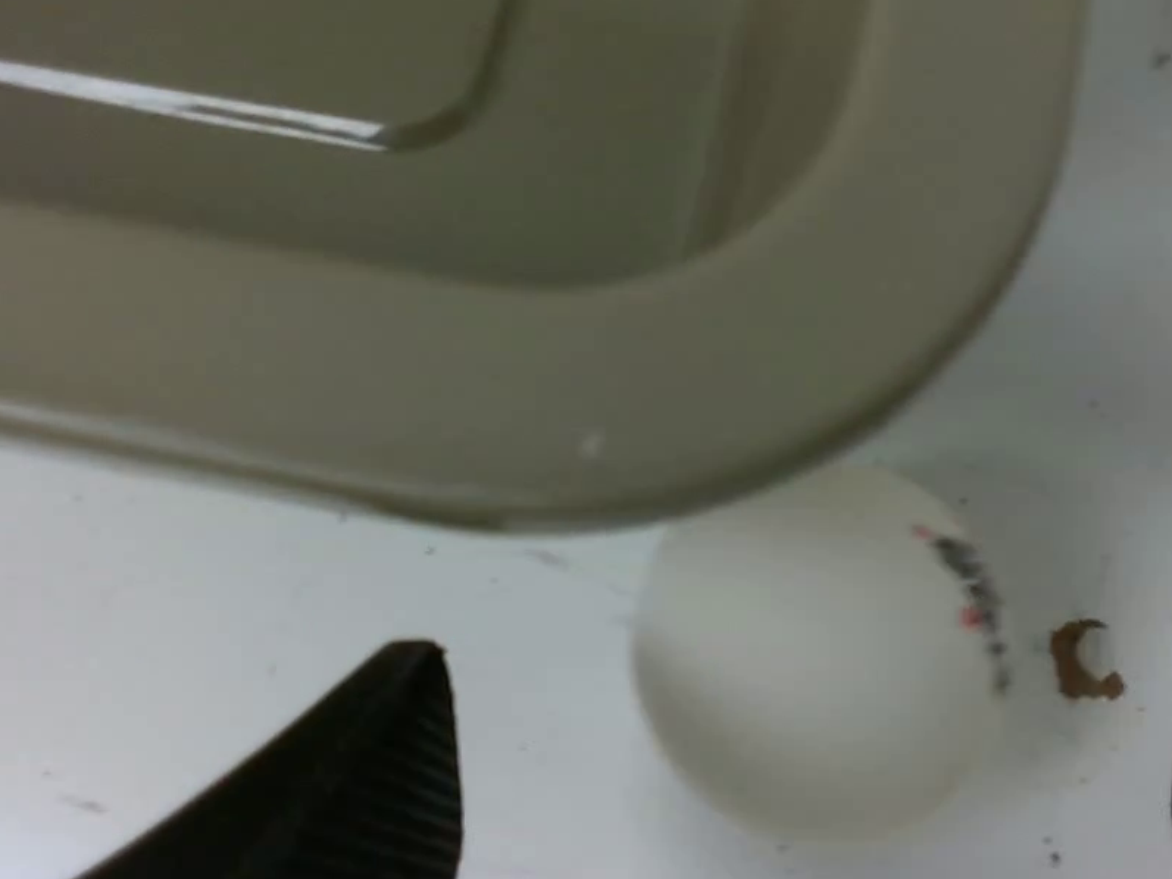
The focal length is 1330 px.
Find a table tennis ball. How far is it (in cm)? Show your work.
Pixel: (822, 659)
Edge pixels: (650, 726), (996, 599)
Size in pixels = sqrt((996 - 650)^2 + (726 - 599)^2) = 369 px
Real size: about 4.5 cm
Distance from the camera = focal length * real size / size in pixels = 1330 * 4.5 / 369 = 16.2 cm
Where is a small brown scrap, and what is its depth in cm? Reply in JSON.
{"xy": [1083, 684], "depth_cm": 16.5}
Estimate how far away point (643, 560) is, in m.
0.169
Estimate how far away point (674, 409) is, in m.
0.079
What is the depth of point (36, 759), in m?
0.158
